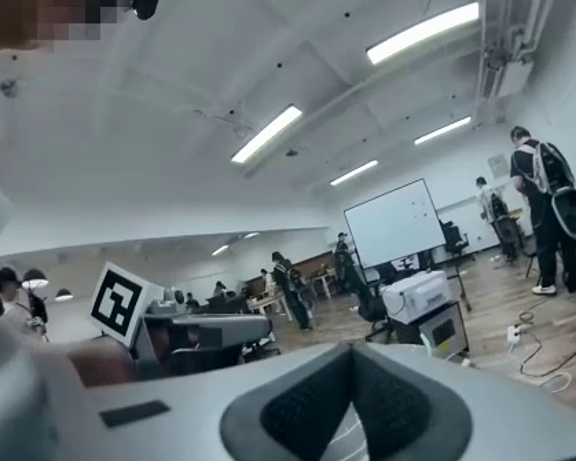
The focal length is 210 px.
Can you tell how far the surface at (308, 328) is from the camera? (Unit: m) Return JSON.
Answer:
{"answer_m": 3.770}
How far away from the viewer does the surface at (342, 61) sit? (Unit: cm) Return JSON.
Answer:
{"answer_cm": 245.3}
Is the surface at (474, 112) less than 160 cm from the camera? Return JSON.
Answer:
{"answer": false}
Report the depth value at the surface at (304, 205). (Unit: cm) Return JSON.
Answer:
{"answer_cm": 568.6}
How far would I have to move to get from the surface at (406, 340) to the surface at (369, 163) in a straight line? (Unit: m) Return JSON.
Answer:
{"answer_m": 3.924}
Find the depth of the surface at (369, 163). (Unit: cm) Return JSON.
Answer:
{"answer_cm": 425.6}
